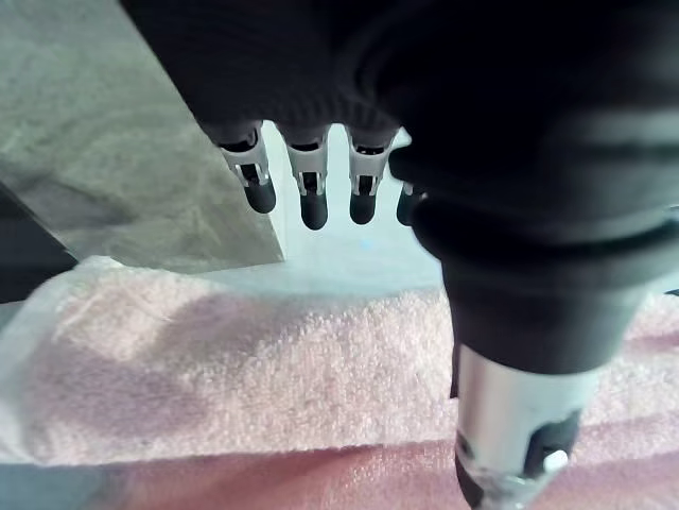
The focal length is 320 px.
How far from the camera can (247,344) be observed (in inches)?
4.56

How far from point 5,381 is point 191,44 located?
0.122m

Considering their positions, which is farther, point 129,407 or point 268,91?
point 129,407

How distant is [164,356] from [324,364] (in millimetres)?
55

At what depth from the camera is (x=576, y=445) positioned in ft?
0.363

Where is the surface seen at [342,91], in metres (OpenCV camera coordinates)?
(-0.001, -0.039, 0.072)

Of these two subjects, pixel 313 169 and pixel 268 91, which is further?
pixel 313 169

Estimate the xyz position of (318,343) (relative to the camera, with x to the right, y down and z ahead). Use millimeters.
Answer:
(-11, 29, 119)

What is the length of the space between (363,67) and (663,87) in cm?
4.3

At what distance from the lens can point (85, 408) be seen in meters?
0.103

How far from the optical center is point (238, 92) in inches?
3.17

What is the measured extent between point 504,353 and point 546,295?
0.042ft

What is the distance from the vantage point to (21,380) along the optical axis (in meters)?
0.104

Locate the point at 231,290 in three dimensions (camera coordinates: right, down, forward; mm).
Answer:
(-47, 10, 130)

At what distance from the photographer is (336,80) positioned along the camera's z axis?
68 millimetres

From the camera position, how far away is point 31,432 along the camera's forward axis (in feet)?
0.329

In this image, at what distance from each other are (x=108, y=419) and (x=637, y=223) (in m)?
0.143

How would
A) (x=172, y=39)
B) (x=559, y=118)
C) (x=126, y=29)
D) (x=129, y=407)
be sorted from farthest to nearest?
(x=126, y=29) > (x=129, y=407) > (x=172, y=39) > (x=559, y=118)

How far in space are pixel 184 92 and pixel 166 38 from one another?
22 millimetres

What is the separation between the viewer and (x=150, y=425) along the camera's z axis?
10.5 centimetres

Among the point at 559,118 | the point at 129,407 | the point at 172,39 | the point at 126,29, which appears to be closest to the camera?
the point at 559,118

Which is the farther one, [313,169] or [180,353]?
[313,169]

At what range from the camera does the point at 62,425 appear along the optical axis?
0.333 feet
